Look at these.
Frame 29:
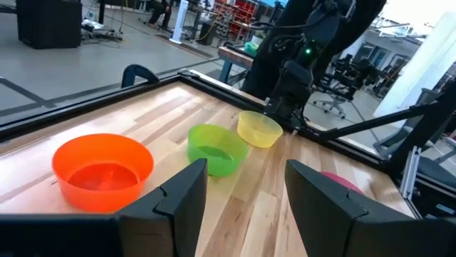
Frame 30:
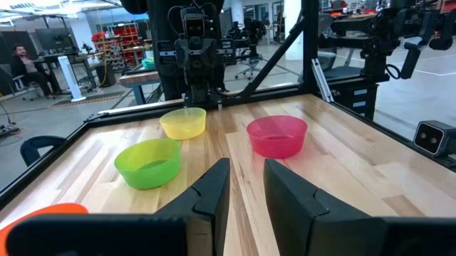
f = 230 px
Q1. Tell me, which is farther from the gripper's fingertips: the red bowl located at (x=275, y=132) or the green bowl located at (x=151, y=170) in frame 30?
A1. The red bowl

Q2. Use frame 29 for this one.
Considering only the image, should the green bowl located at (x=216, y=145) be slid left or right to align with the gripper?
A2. Right

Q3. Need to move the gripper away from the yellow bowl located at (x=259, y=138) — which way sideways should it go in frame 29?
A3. Left

